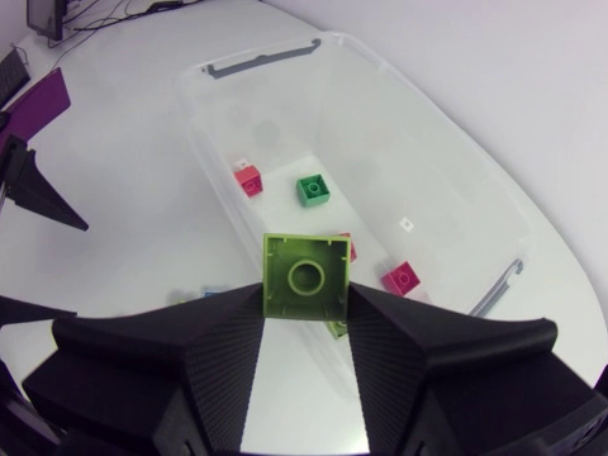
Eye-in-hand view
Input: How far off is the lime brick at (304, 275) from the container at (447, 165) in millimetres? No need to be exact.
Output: 184 millimeters
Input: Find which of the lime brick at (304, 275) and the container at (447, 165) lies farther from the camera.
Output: the container
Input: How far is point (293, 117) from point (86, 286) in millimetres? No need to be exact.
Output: 335 millimeters
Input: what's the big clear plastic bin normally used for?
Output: It's normally used for storing or carrying loose items.
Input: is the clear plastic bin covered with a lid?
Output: No, the bin is open at the top.
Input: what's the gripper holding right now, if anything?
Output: It's holding a green toy brick between its two black fingers.
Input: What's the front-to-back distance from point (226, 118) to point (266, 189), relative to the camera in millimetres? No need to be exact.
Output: 96 millimeters
